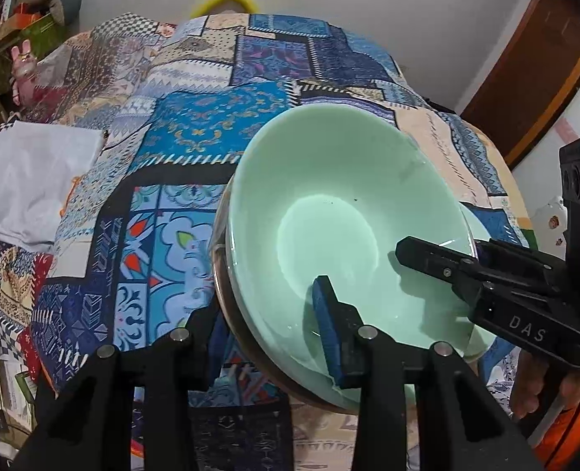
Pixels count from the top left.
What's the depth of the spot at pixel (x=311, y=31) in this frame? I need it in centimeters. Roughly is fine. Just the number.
59
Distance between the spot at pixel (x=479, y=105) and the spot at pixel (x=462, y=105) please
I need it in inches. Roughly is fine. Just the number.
9
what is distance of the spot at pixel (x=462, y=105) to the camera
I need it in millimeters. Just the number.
1780
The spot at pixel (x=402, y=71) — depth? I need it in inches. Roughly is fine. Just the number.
60
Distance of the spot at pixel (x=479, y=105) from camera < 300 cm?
Yes
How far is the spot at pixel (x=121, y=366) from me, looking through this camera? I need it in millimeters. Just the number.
61
